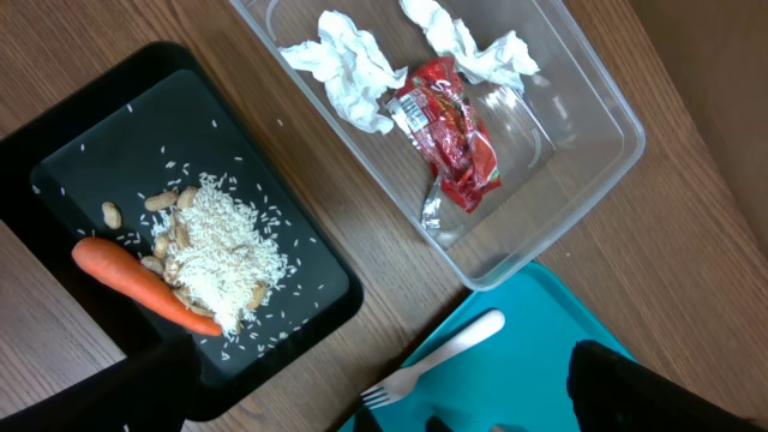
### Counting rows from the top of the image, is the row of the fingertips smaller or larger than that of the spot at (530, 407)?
smaller

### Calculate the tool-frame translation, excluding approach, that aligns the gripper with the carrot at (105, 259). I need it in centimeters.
22.5 centimetres to the left / 9.4 centimetres down

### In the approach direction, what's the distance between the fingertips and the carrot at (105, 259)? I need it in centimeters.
19.0 centimetres

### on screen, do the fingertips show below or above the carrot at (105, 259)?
below

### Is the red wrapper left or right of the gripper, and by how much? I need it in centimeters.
3.9 centimetres to the right

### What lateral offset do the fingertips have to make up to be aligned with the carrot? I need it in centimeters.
22.5 centimetres to the left

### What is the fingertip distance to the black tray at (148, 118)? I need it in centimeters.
33.2 centimetres

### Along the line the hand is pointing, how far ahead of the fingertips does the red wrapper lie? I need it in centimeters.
28.3 centimetres

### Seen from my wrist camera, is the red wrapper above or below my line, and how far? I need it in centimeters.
0.6 centimetres up

